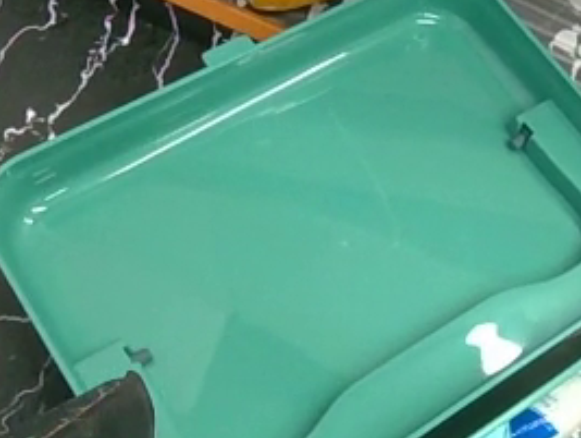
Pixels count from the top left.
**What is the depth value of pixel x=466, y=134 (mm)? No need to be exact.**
Relative to the camera, pixel x=466, y=134 sits at a depth of 340 mm.

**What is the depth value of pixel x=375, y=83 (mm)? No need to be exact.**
Relative to the camera, pixel x=375, y=83 sits at a depth of 348 mm.

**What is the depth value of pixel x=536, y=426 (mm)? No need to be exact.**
Relative to the camera, pixel x=536, y=426 sits at a depth of 354 mm.

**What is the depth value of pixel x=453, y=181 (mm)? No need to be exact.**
Relative to the camera, pixel x=453, y=181 sits at a depth of 330 mm.

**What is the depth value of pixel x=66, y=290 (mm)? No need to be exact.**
Relative to the camera, pixel x=66, y=290 sits at a depth of 302 mm.

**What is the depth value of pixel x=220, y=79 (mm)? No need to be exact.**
Relative to the camera, pixel x=220, y=79 sits at a depth of 328 mm.

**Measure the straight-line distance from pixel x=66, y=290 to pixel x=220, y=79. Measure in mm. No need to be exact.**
Straight-line distance, pixel x=66, y=290 to pixel x=220, y=79: 95 mm.

